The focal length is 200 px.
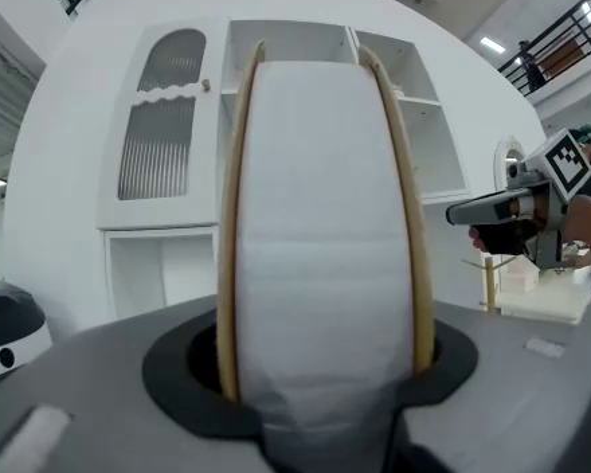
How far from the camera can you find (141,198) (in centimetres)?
37.9

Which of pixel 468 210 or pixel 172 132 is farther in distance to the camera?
pixel 172 132

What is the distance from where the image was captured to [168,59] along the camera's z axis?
1.229 ft

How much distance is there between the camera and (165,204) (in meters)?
0.38

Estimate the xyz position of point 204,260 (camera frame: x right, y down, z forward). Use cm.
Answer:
(-28.9, 8.1, 63.4)

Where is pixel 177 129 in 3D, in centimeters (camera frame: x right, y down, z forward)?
(-27.2, -22.9, 38.4)

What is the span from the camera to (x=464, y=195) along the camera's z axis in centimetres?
46.4

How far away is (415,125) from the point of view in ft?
1.90

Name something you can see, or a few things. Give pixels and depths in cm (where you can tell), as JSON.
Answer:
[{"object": "book", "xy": [320, 245]}, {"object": "small wooden stand", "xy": [489, 276], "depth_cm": 39.0}]

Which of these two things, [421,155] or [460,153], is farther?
[421,155]

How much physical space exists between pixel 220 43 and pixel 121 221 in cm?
51.8

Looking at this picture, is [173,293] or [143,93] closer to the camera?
[143,93]

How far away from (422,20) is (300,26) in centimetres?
125.6

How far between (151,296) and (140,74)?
622 millimetres

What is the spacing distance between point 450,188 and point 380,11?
4.179 feet

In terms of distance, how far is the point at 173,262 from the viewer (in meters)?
0.62

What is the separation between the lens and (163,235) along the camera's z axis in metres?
0.40

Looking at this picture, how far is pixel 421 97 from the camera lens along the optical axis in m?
0.54
